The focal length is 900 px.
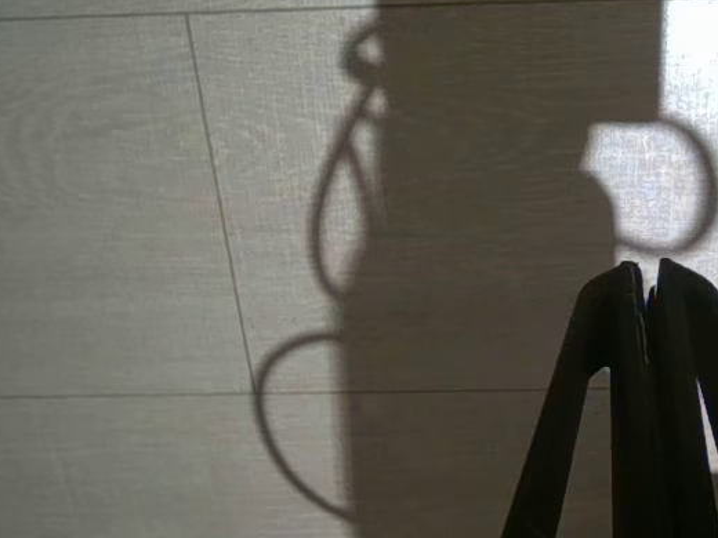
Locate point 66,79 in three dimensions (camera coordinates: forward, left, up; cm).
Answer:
(47.3, 13.3, 8.9)

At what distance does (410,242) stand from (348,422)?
111 millimetres

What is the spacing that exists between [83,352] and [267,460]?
11.2cm

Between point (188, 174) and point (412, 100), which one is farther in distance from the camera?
point (188, 174)

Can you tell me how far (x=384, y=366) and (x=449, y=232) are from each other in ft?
0.273

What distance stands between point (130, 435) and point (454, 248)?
217 millimetres

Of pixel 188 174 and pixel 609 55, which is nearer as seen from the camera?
pixel 609 55

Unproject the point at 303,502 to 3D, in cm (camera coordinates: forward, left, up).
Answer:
(52.6, 3.0, -13.3)

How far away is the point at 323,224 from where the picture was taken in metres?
0.466

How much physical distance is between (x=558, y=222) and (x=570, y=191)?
1.7 centimetres

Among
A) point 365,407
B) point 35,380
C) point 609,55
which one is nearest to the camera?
point 609,55

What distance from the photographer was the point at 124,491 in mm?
553

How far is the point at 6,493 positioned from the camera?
0.574 meters

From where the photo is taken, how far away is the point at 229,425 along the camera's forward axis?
52.0 centimetres

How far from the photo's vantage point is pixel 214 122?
462 mm

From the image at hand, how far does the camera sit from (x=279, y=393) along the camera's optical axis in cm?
50.5

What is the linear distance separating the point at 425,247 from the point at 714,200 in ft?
0.474

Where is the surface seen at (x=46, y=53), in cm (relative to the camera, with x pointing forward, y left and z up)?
(47.1, 14.0, 10.0)

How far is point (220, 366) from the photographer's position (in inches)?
20.02

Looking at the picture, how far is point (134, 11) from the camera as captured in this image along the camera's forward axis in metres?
0.454

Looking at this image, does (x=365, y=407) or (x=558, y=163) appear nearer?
(x=558, y=163)

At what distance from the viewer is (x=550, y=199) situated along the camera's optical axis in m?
0.435

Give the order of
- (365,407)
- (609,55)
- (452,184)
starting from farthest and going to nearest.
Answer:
(365,407)
(452,184)
(609,55)
